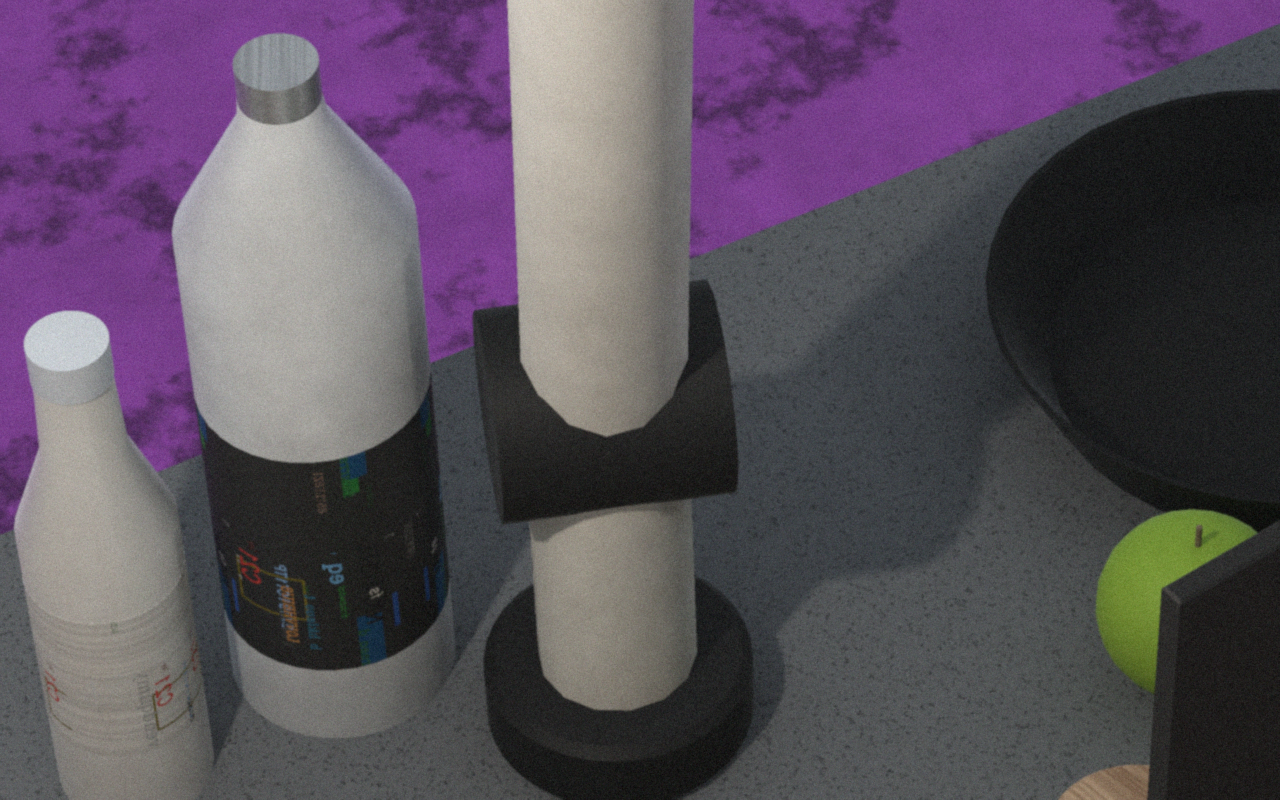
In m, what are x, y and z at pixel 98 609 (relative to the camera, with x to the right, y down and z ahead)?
(-0.197, 0.076, 1.757)

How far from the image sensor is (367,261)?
5.606 feet

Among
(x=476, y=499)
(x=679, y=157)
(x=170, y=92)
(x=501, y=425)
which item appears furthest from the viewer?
(x=170, y=92)

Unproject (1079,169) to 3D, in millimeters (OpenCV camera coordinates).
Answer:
(184, -97, 2027)

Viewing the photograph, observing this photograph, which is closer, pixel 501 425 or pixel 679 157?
pixel 679 157

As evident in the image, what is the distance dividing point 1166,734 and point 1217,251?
2.268 ft

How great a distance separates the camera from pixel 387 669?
72.84 inches

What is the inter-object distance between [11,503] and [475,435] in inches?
51.35

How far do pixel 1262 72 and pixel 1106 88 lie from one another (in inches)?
54.00

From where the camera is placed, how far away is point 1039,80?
11.472ft

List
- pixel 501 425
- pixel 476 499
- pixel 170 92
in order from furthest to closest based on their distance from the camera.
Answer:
pixel 170 92, pixel 476 499, pixel 501 425

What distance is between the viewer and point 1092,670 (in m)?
1.88

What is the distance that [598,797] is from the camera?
1.83 metres

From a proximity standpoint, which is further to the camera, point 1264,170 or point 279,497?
point 1264,170

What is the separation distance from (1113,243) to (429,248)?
1.40m

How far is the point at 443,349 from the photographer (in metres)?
3.32

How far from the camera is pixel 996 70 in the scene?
3506 millimetres

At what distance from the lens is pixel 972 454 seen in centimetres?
196.5

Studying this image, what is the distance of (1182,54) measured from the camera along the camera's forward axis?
3511 mm

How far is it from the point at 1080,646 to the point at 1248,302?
0.20 metres

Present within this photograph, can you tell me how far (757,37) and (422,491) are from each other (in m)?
1.77

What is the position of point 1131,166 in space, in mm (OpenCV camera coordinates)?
(207, -99, 2040)
